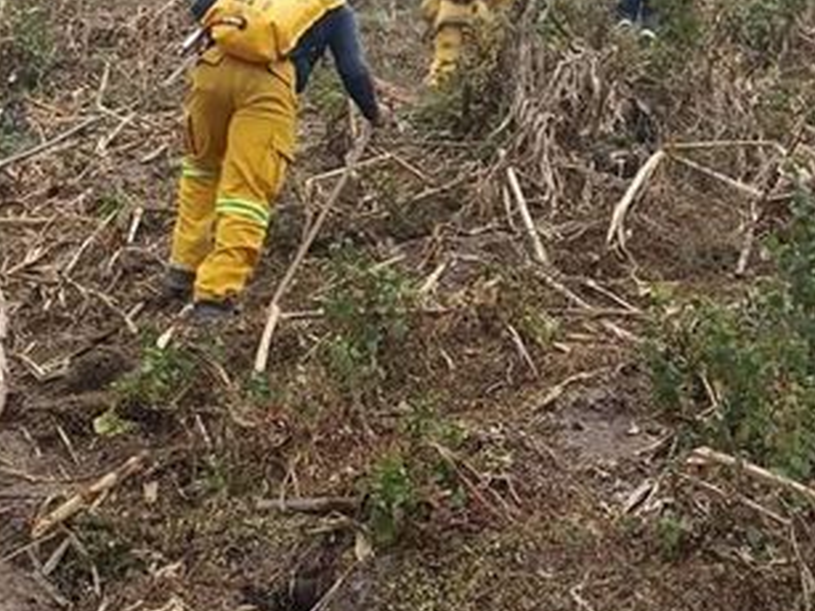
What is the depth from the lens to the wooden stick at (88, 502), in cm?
343.6
